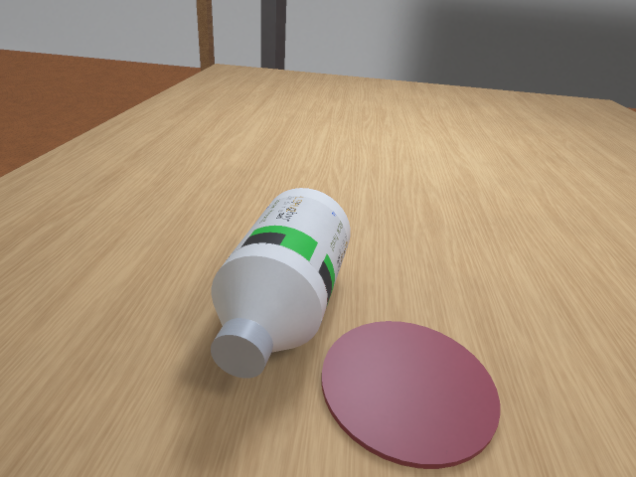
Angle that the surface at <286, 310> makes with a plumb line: 29 deg
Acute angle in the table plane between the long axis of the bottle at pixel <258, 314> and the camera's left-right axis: 77 deg
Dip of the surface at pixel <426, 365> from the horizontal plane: 0 deg
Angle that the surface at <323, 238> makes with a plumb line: 48 deg
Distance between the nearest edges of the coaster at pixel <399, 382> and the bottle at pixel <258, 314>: 1.5 cm
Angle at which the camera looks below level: 31 deg
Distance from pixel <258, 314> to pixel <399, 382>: 9.5 cm
